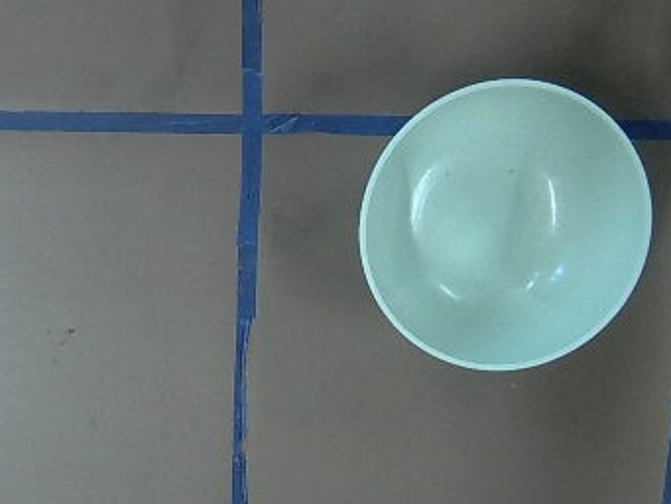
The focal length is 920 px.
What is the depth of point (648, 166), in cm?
47.1
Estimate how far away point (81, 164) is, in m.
0.469
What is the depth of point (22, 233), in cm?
47.6
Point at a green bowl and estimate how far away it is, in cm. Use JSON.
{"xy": [506, 225], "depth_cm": 47.3}
